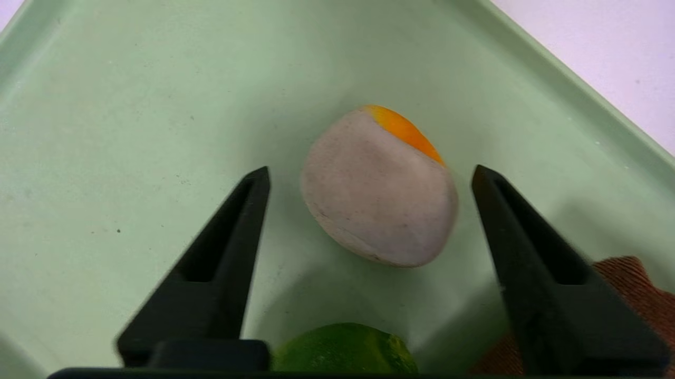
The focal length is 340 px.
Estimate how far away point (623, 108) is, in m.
0.147
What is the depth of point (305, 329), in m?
0.157
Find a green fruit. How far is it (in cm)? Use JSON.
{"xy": [343, 347], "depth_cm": 11.5}
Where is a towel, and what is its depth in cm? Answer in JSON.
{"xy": [633, 279], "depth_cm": 11.3}
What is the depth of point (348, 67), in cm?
15.2
